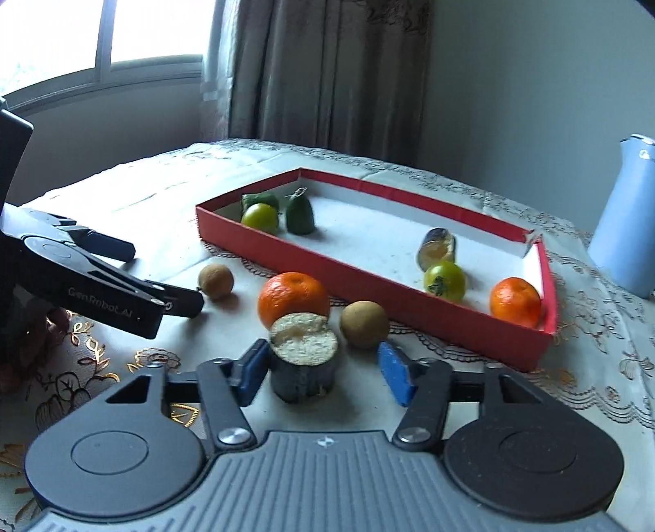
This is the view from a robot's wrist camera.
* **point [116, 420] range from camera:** 2 inches
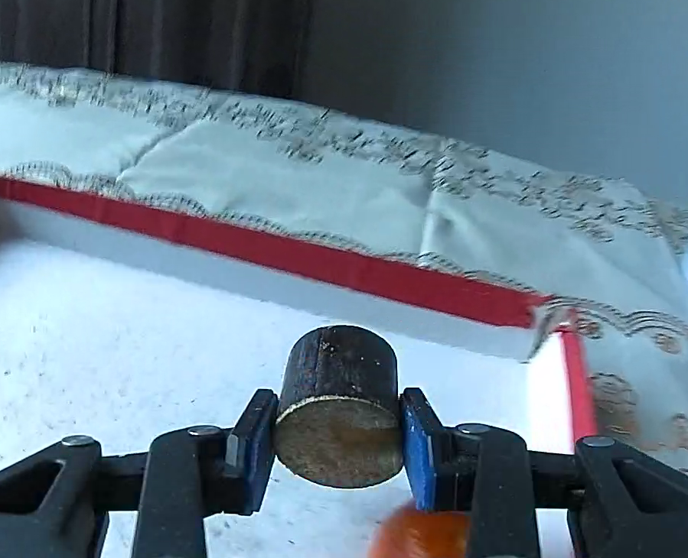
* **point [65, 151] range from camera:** 15 inches
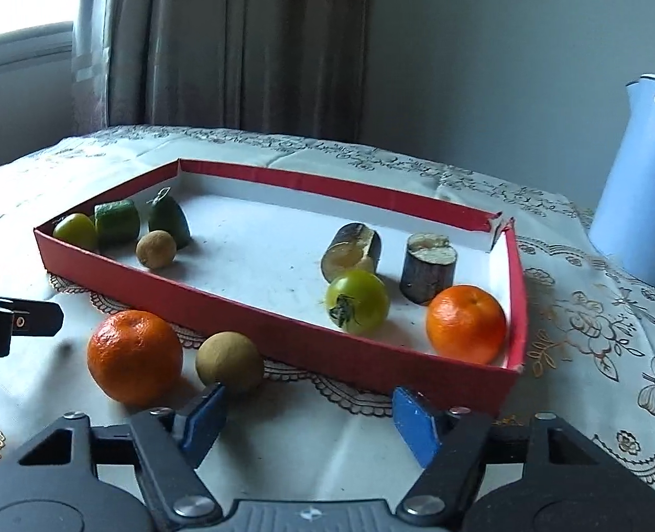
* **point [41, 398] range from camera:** 6 inches
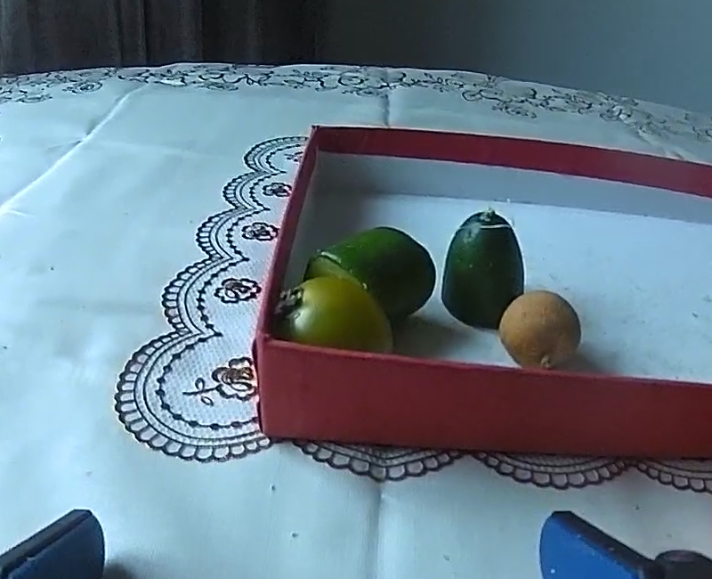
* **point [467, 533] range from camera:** 6 inches
